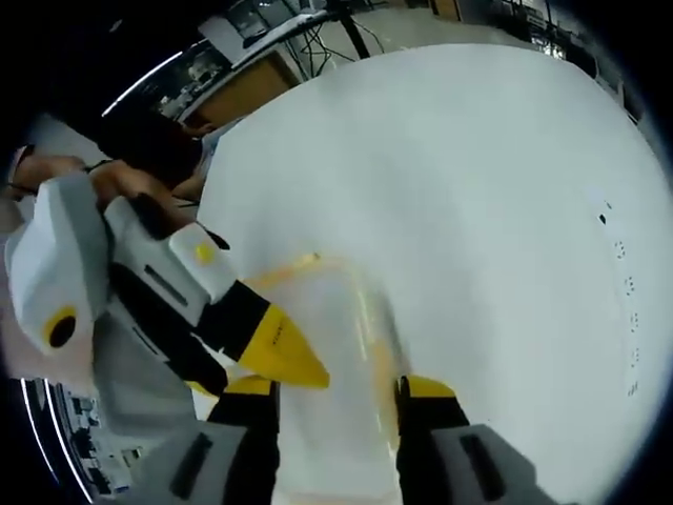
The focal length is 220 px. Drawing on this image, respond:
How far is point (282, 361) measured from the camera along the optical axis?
0.283ft

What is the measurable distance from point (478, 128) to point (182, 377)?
371mm

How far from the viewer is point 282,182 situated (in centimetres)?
27.6

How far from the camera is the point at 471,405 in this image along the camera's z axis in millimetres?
129

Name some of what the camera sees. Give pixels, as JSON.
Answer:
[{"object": "clear plastic yellow-latched food container", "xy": [331, 347]}]

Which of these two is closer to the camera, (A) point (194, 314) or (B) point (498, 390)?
(A) point (194, 314)

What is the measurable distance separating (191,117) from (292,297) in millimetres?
1989

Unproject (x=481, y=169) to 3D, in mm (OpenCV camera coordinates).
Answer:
(147, -102, 176)

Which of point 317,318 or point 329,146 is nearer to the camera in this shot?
point 317,318

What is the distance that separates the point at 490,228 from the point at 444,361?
0.121 m

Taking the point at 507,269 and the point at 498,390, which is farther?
the point at 507,269

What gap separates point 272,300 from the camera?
228mm

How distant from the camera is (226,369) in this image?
0.227 meters

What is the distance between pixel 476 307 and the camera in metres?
0.151

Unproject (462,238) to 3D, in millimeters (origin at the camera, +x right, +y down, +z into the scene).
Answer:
(108, -27, 170)

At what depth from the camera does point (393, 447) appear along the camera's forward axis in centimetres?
14.1

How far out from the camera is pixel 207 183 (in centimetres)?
38.2

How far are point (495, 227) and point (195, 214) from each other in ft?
1.605
